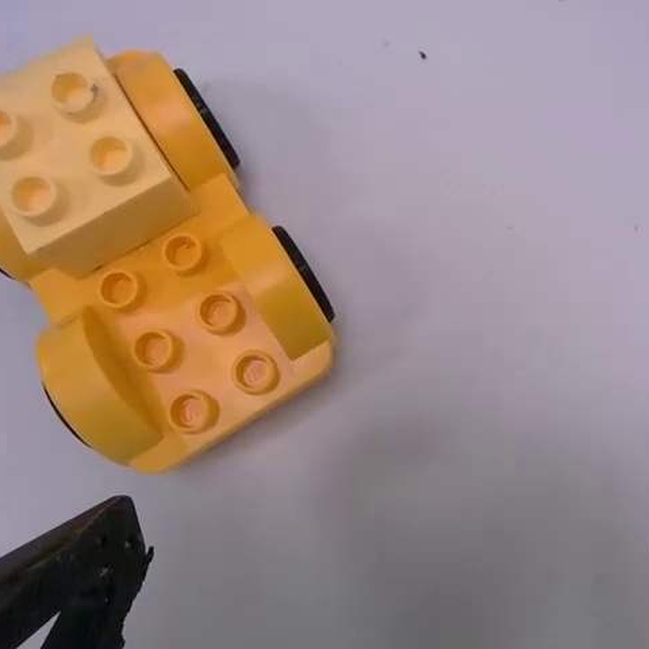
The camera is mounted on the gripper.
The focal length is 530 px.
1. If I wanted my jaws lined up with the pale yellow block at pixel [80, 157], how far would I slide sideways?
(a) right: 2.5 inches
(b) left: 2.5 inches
b
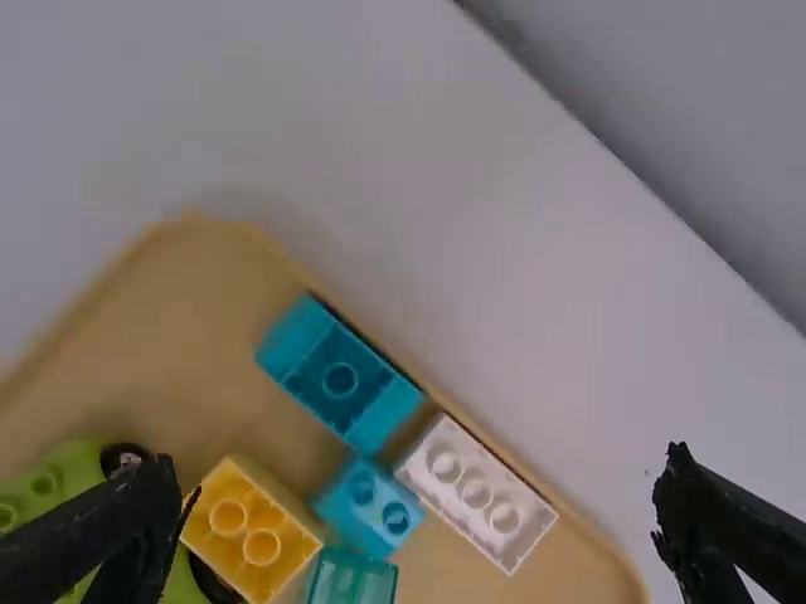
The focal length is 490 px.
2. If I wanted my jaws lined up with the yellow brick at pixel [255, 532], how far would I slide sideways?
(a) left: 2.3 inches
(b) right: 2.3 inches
a
